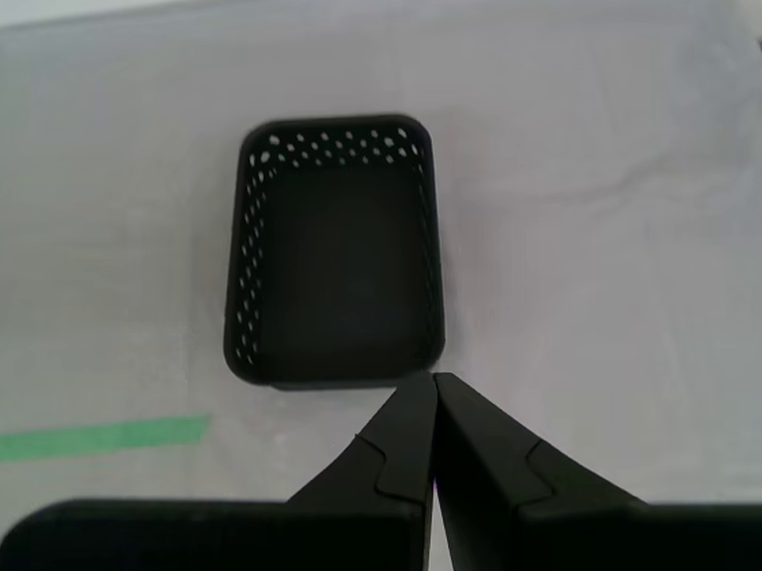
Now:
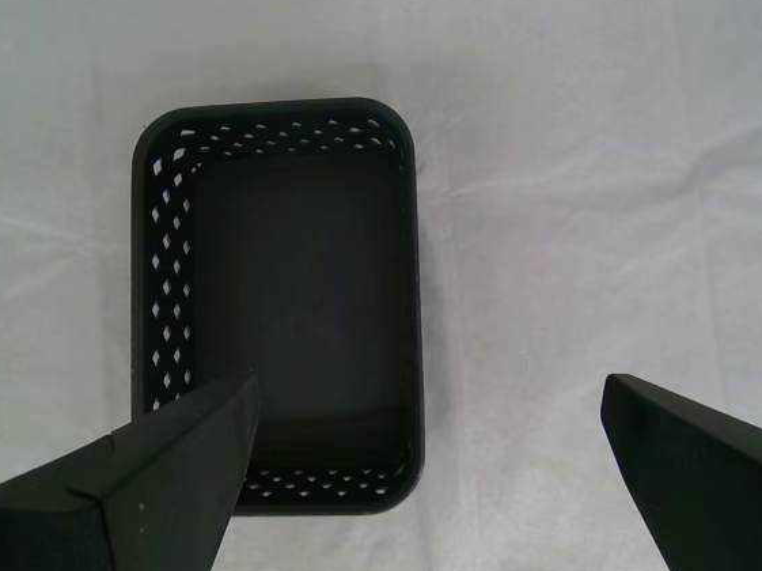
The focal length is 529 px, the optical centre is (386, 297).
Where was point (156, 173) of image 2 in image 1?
[251, 164]
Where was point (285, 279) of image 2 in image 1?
[333, 249]
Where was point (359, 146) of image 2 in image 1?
[390, 158]
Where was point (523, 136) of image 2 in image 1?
[504, 156]
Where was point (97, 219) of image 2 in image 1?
[194, 211]
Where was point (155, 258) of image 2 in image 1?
[246, 218]
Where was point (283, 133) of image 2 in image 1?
[338, 143]
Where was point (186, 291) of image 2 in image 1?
[260, 253]
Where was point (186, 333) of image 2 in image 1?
[258, 283]
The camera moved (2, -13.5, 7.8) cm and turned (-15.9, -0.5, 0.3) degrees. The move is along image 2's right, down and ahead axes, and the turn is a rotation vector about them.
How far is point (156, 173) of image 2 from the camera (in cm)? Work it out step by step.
In image 1: (251, 164)
Lens distortion: small
With the camera's turn undone = (251, 164) rotated by (15.9, 0.5, -0.3) degrees = (239, -7)
Parallax in y = -7 - 173 = -180 px
Pixels from centre = -7 - 297 = -304 px
Depth = (focal length · move down - pixels from centre · move ahead) / parallax = (529 · (-13.5) - (-304) · 7.8) / (-180) = (-7141.5 - (-2371.2)) / (-180) = -4770.3 / (-180) = 26.5 cm
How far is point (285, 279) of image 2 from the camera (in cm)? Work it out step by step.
In image 1: (333, 249)
Lens distortion: small
With the camera's turn undone = (333, 249) rotated by (15.9, 0.5, -0.3) degrees = (334, 93)
Parallax in y = 93 - 279 = -186 px
Pixels from centre = 93 - 297 = -204 px
Depth = (focal length · move down - pixels from centre · move ahead) / parallax = (529 · (-13.5) - (-204) · 7.8) / (-186) = (-7141.5 - (-1591.2)) / (-186) = -5550.3 / (-186) = 29.8 cm
